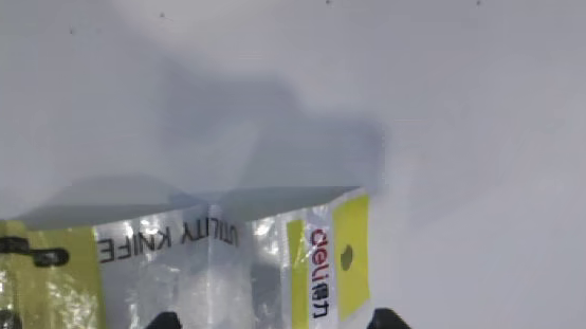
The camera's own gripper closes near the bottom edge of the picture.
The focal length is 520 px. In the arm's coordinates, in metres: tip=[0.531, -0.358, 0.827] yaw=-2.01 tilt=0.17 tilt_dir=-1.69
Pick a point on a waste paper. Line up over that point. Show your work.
Waste paper: pixel (169, 285)
Where the gripper would land: (261, 294)
Error right in the picture ~ -0.023 m
Error up in the picture ~ -0.001 m
Picture right, in the arm's axes = (cos(yaw), sin(yaw)) = (cos(-2.01), sin(-2.01)) = (-0.425, -0.905)
Picture up, in the arm's axes = (-sin(yaw), cos(yaw)) = (0.905, -0.425)
Move = error right * picture right + error up * picture up = -0.023 * (-0.425, -0.905) + (-0.001) * (0.905, -0.425) = (0.009, 0.021) m
New position = tip + move = (0.531, -0.358) + (0.009, 0.021) = (0.540, -0.337) m
Length of the move = sqrt(0.009**2 + 0.021**2) = 0.023 m
Already lined up (within 0.02 m)? 0.023 >= 0.02, so no
